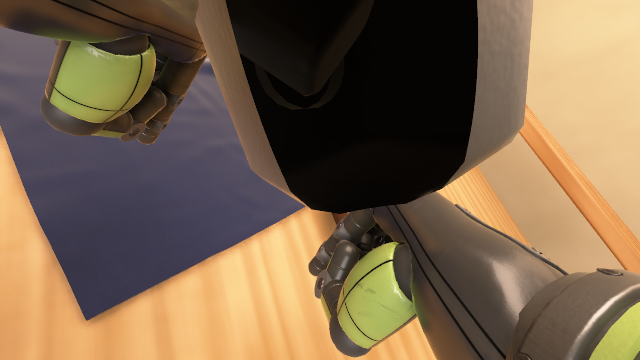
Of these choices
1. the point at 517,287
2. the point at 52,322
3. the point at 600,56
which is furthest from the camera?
the point at 600,56

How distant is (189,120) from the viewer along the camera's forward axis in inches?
13.82

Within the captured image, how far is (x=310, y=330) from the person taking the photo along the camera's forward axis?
30.4cm

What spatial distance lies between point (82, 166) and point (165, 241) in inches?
4.60

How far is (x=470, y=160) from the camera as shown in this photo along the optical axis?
0.02 meters

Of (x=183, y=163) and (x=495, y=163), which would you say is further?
(x=495, y=163)

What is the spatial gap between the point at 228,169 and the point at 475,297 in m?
0.34

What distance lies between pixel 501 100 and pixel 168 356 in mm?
309

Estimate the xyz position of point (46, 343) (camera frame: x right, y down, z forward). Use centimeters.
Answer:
(-21.7, 13.0, 19.0)

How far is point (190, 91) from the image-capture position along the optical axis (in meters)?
0.38

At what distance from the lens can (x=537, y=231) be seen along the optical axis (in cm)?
137.9

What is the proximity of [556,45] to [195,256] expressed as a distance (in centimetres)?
186.9

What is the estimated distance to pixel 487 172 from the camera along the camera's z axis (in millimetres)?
1540

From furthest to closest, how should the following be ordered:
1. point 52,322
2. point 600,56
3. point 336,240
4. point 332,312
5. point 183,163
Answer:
1. point 600,56
2. point 183,163
3. point 52,322
4. point 336,240
5. point 332,312

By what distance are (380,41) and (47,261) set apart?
319 millimetres

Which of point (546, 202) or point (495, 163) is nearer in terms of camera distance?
point (546, 202)

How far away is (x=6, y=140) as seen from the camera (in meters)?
0.23

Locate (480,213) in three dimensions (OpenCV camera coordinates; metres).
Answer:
(0.506, 0.106, 0.756)

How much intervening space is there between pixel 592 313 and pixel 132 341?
30.3cm

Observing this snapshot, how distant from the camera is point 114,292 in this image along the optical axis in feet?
0.72

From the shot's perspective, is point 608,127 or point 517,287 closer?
point 517,287

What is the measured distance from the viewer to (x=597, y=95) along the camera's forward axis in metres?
1.17

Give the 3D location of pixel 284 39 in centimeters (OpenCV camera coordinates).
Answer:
(-0.3, -1.1, 1.9)
